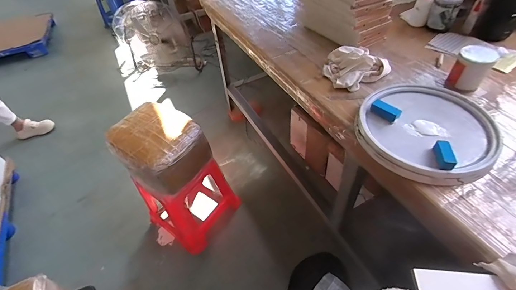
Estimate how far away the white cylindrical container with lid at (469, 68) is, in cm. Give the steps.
Edges: (483, 45), (461, 91)
Physical size ≈ 14.0 cm
Size in the image = √((483 - 461)² + (91 - 45)²) = 51 px
Focal length ≈ 260 px
Depth = focal length × physical size / size in the image = 260 × 14.0 / 51 = 71.4 cm
